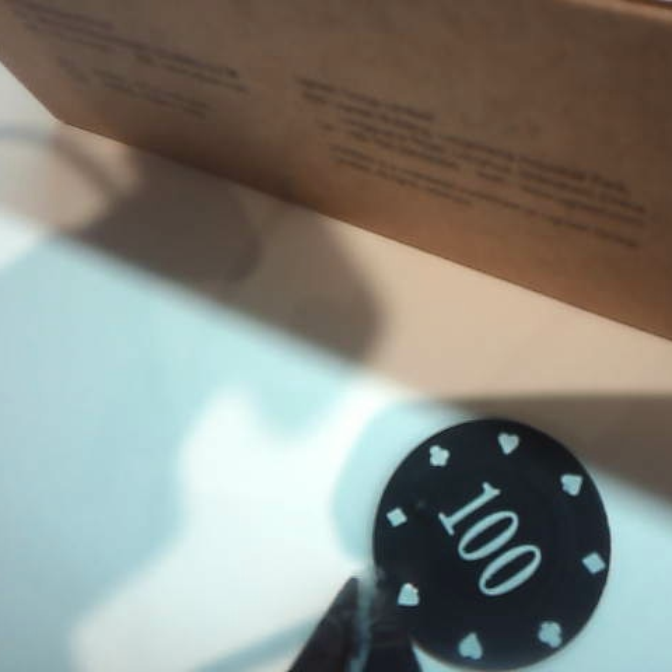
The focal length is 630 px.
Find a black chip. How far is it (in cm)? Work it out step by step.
Location: (507, 483)
Edge pixels: (398, 598), (594, 487)
Apparent span = √((594 - 398)² + (598 - 487)²) = 225 px
Real span ≈ 3.4 cm
Distance = focal length × real span / apparent span = 630 × 3.4 / 225 = 9.5 cm
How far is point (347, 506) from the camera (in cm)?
10.4
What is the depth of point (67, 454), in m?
0.117
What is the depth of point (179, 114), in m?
0.121
